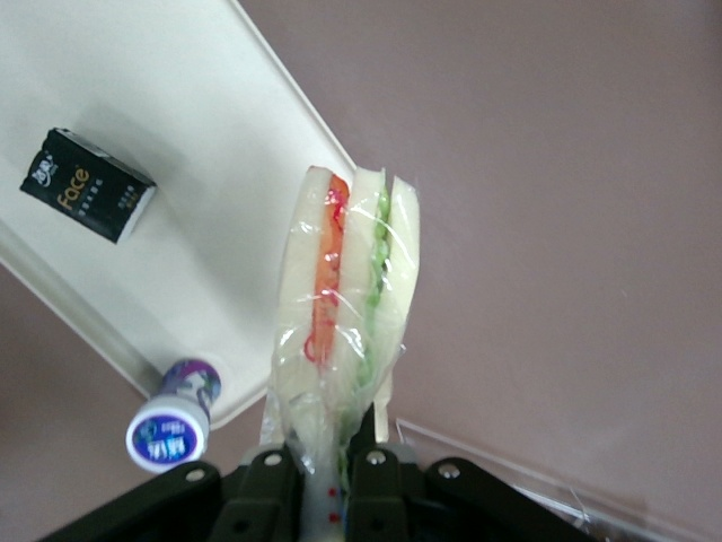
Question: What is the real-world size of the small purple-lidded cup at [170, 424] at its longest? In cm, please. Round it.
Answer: Roughly 9 centimeters at its longest.

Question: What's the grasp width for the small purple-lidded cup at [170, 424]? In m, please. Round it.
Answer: Just about 0.05 meters.

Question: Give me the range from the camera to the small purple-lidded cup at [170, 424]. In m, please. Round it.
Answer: Somewhere near 0.31 meters.

